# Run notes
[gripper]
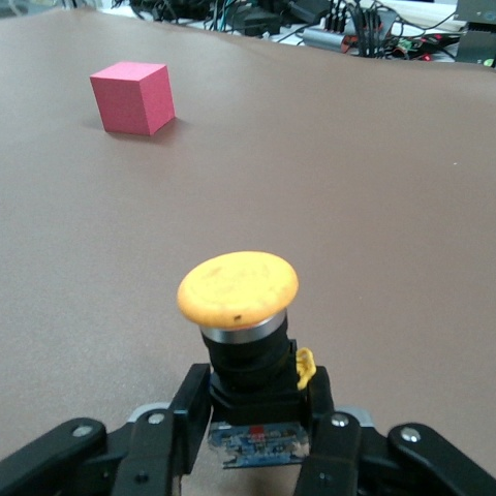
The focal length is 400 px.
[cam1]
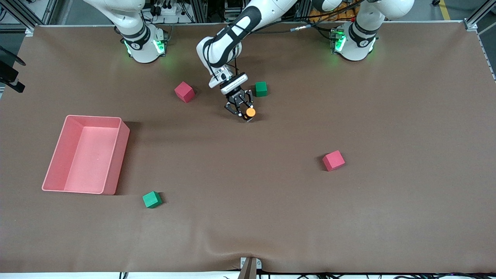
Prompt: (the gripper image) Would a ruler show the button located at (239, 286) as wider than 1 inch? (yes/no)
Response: Yes

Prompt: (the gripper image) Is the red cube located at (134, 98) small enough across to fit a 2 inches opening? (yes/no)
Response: No

